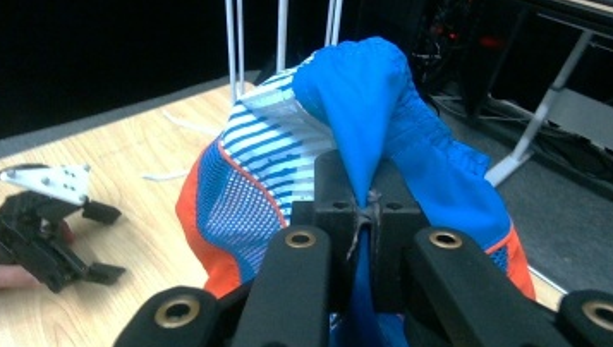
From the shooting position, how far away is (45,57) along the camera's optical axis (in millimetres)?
1332

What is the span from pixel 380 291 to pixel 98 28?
5.351 feet

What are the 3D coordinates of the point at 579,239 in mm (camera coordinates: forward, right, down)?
(1336, 995, 240)

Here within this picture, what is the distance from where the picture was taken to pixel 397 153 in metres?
0.13

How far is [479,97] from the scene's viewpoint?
1802 mm

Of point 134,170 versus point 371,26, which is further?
point 371,26

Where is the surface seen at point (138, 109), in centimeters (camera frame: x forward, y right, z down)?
(165.6, -74.4, -28.6)

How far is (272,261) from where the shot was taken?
66mm

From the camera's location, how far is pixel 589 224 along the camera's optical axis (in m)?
1.40

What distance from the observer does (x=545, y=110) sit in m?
1.45

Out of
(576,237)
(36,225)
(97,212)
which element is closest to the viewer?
(36,225)

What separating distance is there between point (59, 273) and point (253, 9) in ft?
5.20

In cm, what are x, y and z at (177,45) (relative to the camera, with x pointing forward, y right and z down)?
(162.9, -56.3, -56.2)

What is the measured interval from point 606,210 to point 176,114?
166.5 centimetres

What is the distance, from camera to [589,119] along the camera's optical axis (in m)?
1.38

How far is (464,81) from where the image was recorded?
1956 millimetres

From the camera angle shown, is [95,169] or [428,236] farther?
[95,169]

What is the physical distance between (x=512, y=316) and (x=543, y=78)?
7.157 feet

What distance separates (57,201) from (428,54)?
1.79 metres

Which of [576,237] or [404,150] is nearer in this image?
[404,150]

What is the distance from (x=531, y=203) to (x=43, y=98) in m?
1.92

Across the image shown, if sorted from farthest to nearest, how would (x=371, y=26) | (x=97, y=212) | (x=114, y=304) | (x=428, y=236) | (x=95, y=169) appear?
1. (x=371, y=26)
2. (x=95, y=169)
3. (x=97, y=212)
4. (x=114, y=304)
5. (x=428, y=236)

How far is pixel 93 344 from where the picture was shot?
1.261 feet
